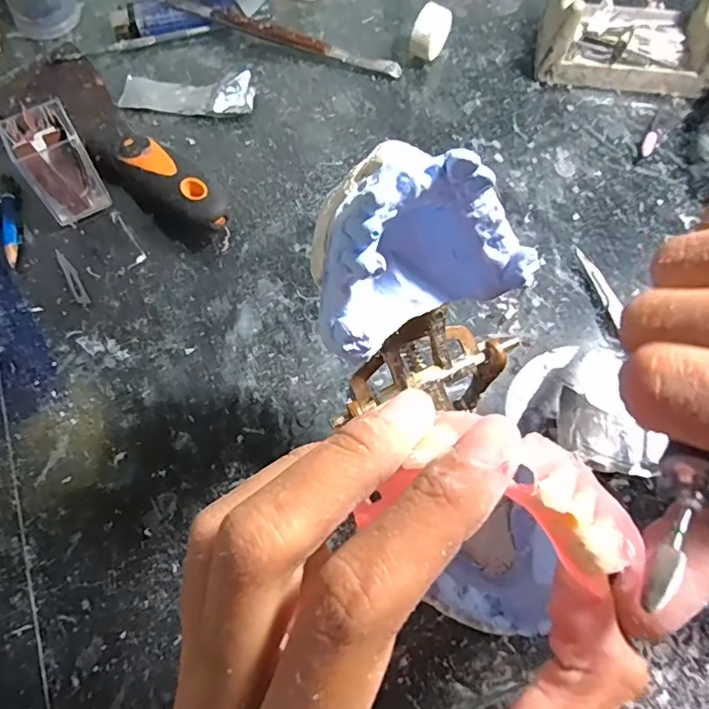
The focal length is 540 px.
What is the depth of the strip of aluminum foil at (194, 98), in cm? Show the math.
Edges: (118, 99), (255, 92)
True span parallel to the image plane ≈ 8.7 cm
Span in the image = sqrt((255 - 118)^2 + (99 - 92)^2) = 137 px
Distance = focal length * true span / span in the image = 540 * 8.7 / 137 = 34.3 cm
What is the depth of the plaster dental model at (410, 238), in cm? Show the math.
Edges: (325, 347), (535, 249)
True span parallel to the image plane ≈ 6.9 cm
Span in the image = sqrt((535 - 325)^2 + (347 - 249)^2) = 232 px
Distance = focal length * true span / span in the image = 540 * 6.9 / 232 = 16.1 cm
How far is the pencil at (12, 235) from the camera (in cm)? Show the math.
Edges: (11, 194), (11, 267)
True span parallel to the image plane ≈ 4.2 cm
Span in the image = 267 - 194 = 73 px
Distance = focal length * true span / span in the image = 540 * 4.2 / 73 = 31.1 cm
